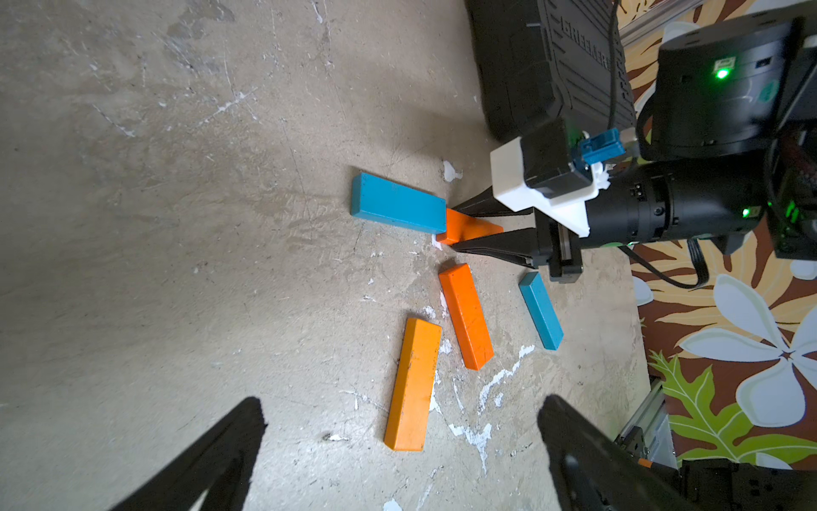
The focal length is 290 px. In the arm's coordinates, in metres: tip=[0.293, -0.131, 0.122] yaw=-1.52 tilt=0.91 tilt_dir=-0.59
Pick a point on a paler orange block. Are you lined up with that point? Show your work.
Paler orange block: pixel (412, 386)
Where the gripper would land if it went straight down: (299, 368)
Offset right in the image ≈ 0.081 m
Offset up in the image ≈ -0.018 m
Image right, in the arm's axes = (cos(yaw), sin(yaw)) = (cos(-1.52), sin(-1.52)) = (0.051, -0.999)
Image up, in the arm's axes = (-sin(yaw), cos(yaw)) = (0.999, 0.051)
Move = offset right × image right + offset up × image up = 0.081 × (0.051, -0.999) + (-0.018) × (0.999, 0.051) = (-0.014, -0.082) m
Goal = tip + move = (0.293, -0.131) + (-0.014, -0.082) = (0.279, -0.213) m
Distance to move = √((-0.014)² + (-0.082)²) = 0.083 m
Lined up (within 0.02 m)? 0.083 ≥ 0.02, so no
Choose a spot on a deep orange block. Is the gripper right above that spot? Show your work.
Deep orange block: pixel (466, 316)
Where the gripper would land if it went straight down: (299, 368)
Offset right in the image ≈ 0.144 m
Offset up in the image ≈ 0.030 m
Image right, in the arm's axes = (cos(yaw), sin(yaw)) = (cos(-1.52), sin(-1.52)) = (0.051, -0.999)
Image up, in the arm's axes = (-sin(yaw), cos(yaw)) = (0.999, 0.051)
Move = offset right × image right + offset up × image up = 0.144 × (0.051, -0.999) + 0.030 × (0.999, 0.051) = (0.037, -0.142) m
Goal = tip + move = (0.293, -0.131) + (0.037, -0.142) = (0.330, -0.273) m
Distance to move = √(0.037² + (-0.142)²) = 0.147 m
Lined up (within 0.02 m)? 0.147 ≥ 0.02, so no
